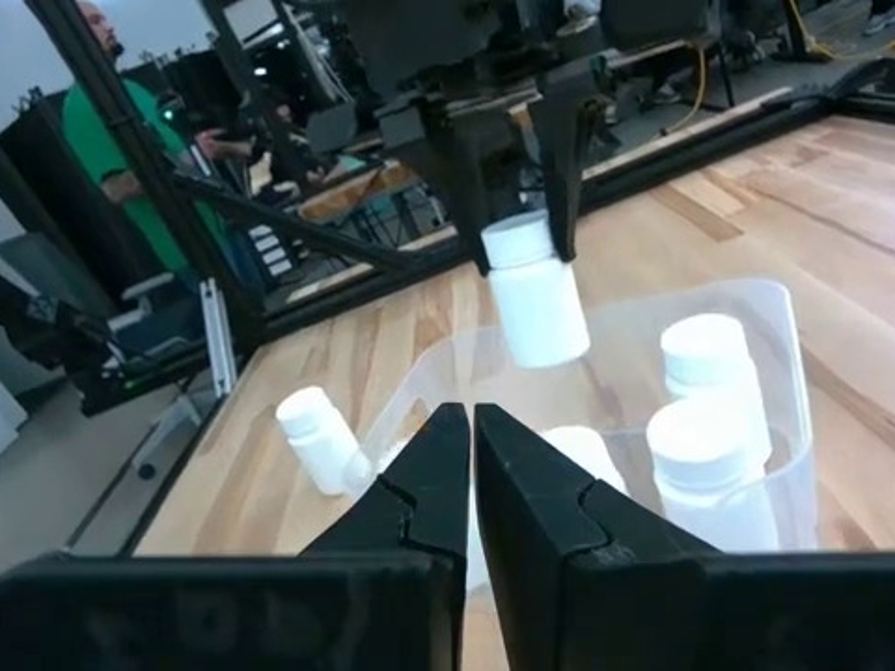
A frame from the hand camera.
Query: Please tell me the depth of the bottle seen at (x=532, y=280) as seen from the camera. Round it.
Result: 29 centimeters or so.
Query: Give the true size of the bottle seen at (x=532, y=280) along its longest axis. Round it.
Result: Best guess, 8 centimeters.
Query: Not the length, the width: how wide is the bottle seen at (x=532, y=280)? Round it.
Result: Close to 4 centimeters.
